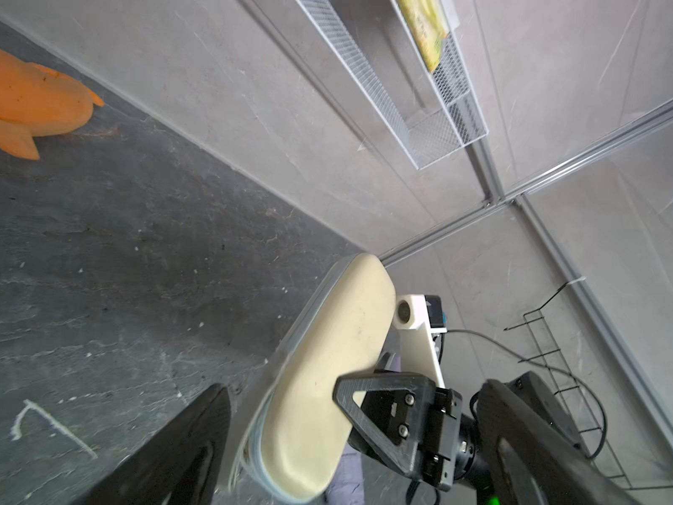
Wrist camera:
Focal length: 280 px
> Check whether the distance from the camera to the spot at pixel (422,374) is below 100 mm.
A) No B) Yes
A)
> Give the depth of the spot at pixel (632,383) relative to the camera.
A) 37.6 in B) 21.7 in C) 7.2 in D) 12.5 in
B)
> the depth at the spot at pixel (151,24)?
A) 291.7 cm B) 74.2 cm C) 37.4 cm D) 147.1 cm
C)
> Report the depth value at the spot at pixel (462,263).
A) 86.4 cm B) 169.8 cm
A)
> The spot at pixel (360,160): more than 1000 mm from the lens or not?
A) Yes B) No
B)
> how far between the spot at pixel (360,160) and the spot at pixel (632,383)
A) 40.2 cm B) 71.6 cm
B)
